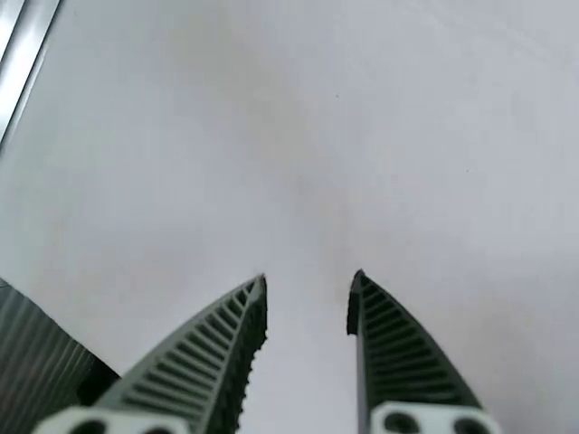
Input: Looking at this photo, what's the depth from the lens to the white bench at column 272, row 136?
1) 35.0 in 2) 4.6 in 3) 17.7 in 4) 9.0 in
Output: 4)
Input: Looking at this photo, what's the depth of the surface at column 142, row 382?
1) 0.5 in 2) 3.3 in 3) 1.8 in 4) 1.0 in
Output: 2)
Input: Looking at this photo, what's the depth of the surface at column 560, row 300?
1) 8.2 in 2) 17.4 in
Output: 1)
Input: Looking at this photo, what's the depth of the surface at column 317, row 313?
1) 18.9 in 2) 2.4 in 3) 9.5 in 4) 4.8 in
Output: 3)
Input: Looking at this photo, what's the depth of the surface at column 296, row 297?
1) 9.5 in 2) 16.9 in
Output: 1)
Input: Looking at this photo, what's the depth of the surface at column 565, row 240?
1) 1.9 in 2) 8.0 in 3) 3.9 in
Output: 2)
